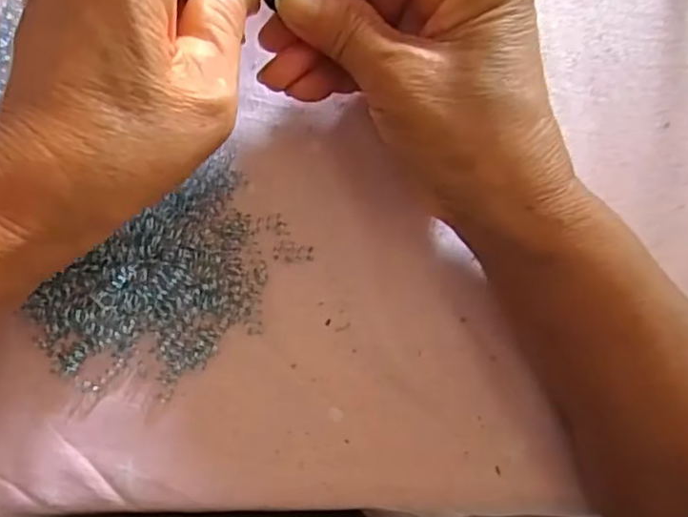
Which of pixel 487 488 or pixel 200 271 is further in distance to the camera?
pixel 487 488

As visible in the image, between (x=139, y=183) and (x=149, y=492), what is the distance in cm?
14.4

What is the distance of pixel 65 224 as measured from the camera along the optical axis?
0.608 feet

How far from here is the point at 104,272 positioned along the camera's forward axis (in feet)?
0.840

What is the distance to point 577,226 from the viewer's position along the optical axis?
0.234 meters

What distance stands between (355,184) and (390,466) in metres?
0.126

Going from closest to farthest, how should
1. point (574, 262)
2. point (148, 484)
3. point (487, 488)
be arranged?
point (574, 262)
point (148, 484)
point (487, 488)

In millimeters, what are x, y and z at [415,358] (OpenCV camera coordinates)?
(31, 45, 290)

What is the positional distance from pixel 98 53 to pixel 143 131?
0.024m

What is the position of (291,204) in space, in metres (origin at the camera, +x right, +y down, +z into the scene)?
(-0.024, -0.023, 0.281)

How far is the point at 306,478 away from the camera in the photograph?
0.277 meters

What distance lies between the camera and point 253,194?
278 mm

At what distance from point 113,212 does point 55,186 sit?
19 millimetres

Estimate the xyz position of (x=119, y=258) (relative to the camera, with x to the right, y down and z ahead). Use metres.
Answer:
(-0.094, 0.000, 0.257)

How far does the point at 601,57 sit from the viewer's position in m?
0.314

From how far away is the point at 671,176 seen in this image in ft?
1.036

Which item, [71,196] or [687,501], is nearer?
[71,196]

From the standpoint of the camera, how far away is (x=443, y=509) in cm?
28.8

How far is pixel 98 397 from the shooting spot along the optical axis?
0.855ft

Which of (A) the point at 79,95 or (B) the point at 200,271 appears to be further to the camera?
(B) the point at 200,271

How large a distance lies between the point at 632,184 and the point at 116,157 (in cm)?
23.8

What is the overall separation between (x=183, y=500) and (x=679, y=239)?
25.6 cm

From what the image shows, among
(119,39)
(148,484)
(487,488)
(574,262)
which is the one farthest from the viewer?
(487,488)
